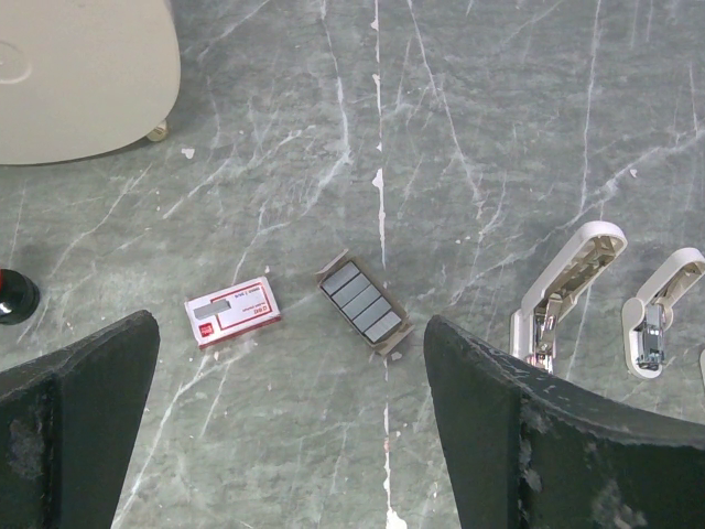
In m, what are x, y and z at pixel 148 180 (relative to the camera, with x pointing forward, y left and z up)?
(0.411, 0.183, 0.076)

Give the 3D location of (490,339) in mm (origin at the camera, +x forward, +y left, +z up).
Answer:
(413, -115, -64)

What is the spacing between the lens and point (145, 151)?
0.42m

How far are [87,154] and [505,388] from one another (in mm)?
412

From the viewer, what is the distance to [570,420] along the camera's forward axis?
0.07 metres

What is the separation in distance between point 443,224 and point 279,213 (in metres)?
0.15

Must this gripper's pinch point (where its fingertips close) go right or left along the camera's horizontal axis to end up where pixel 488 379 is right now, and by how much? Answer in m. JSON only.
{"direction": "right", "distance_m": 0.048}

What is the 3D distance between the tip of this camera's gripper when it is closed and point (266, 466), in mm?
242

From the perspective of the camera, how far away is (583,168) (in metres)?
0.50

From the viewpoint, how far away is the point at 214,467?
0.34 metres

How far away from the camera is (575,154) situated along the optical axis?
50.0 centimetres

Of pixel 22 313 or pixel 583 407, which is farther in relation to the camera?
pixel 22 313

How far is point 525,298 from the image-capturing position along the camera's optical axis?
1.329ft

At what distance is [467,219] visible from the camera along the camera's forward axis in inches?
17.78

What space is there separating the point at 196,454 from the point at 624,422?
0.33 metres

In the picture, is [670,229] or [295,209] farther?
[670,229]

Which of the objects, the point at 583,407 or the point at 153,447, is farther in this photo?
the point at 153,447

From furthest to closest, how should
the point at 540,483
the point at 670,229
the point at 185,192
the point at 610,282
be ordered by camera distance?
the point at 670,229 > the point at 610,282 > the point at 185,192 > the point at 540,483

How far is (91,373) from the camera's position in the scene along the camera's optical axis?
99 millimetres

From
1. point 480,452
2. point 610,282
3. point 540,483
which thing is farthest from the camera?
point 610,282

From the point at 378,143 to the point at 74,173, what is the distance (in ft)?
0.92

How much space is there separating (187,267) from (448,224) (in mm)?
236

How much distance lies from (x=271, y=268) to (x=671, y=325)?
35.9 centimetres

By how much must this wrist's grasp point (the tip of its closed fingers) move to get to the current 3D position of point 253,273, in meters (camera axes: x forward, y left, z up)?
(0.250, 0.064, 0.010)

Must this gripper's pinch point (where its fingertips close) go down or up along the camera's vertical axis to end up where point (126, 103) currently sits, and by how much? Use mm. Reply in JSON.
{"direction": "up", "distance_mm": 141}

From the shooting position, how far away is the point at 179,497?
1.077ft

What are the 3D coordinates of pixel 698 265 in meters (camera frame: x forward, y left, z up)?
(0.391, -0.267, 0.000)
